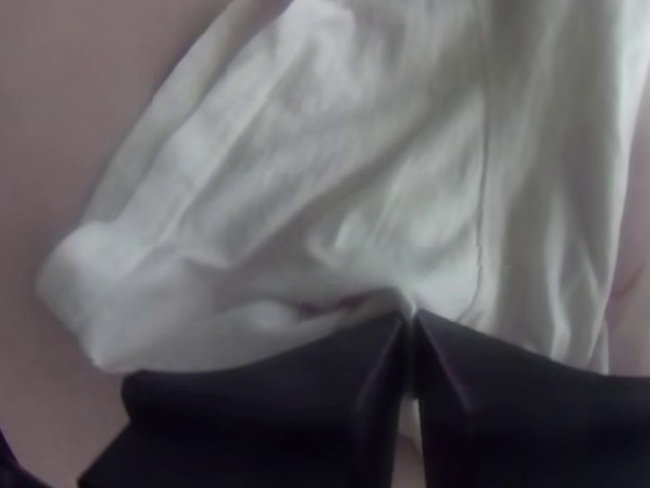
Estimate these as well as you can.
depth of the point at (140,150)	13.2 cm
depth of the point at (564,341)	12.8 cm
the point at (553,173)-to-point at (422,478) depth gap	2.7 cm
range to the point at (276,113)	13.1 cm
camera depth of the point at (115,79)	13.2 cm
the point at (422,478) to the point at (482,277) straight line	9.4 cm
sensor-to-point at (482,277) distance	13.3 cm
